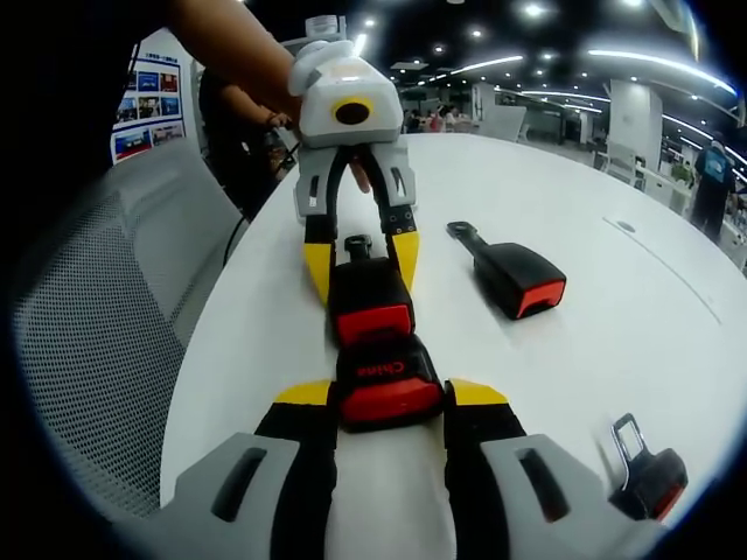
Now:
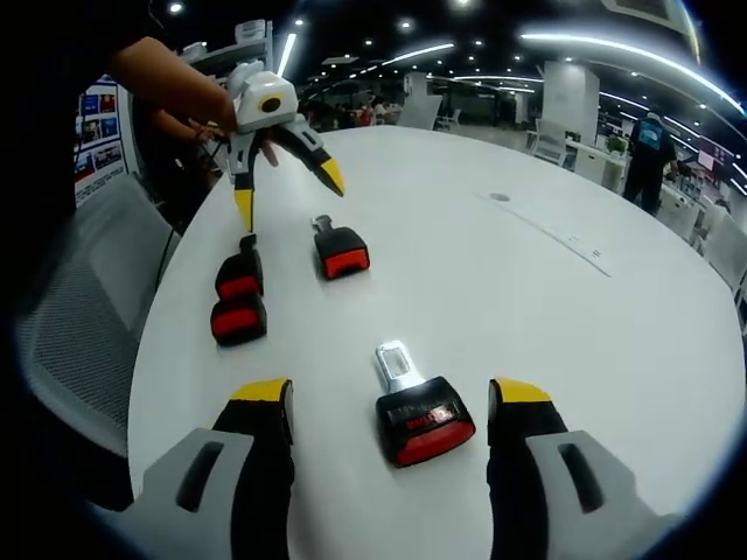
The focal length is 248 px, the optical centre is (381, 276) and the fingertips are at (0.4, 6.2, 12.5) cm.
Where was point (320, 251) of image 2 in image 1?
[507, 276]
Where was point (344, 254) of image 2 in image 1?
[544, 287]
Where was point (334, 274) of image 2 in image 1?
[523, 311]
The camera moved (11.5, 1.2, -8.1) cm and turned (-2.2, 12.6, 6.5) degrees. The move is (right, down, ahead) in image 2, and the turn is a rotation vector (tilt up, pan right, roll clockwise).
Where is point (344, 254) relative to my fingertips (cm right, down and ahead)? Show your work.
In image 1: (544, 287)
Lens distortion: too large to triangulate
Depth ~ 24.5 cm
Right of the camera = (x - centre x) * depth / focal length = (344 - 381) * 24.5 / 248 = -3.7 cm
Down from the camera = (y - centre y) * depth / focal length = (254 - 276) * 24.5 / 248 = -2.2 cm
From the fingertips = (right, down, depth) - fingertips = (-3.7, -2.2, 24.5) - (0.4, 6.2, 12.5) = (-4.1, -8.4, 12.0) cm
Between the fingers? no
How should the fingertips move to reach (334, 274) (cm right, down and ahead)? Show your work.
In image 1: (523, 311)
Lens distortion: too large to triangulate
Depth ~ 25.0 cm
Right of the camera = (x - centre x) * depth / focal length = (334 - 381) * 25.0 / 248 = -4.7 cm
Down from the camera = (y - centre y) * depth / focal length = (274 - 276) * 25.0 / 248 = -0.2 cm
From the fingertips = (right, down, depth) - fingertips = (-4.7, -0.2, 25.0) - (0.4, 6.2, 12.5) = (-5.1, -6.4, 12.5) cm
Between the fingers? no
